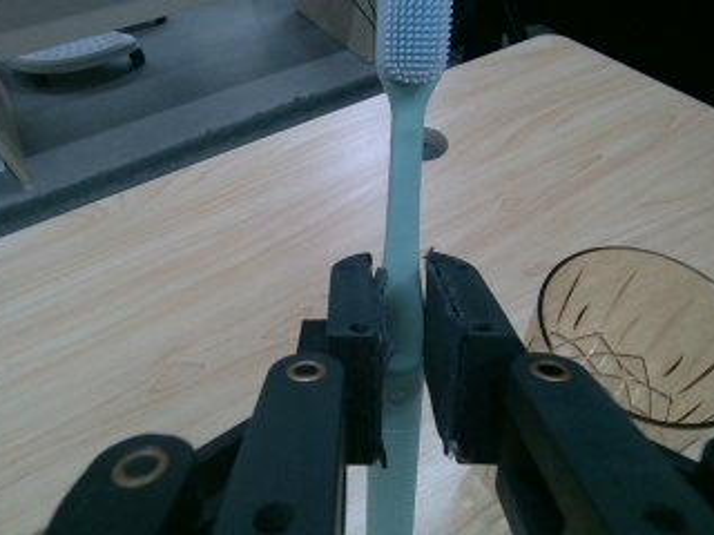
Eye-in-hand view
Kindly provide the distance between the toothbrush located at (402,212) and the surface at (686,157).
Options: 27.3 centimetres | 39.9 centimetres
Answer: 39.9 centimetres
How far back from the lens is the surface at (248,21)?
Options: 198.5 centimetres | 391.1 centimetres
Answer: 198.5 centimetres
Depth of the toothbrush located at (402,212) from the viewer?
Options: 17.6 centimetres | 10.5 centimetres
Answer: 10.5 centimetres
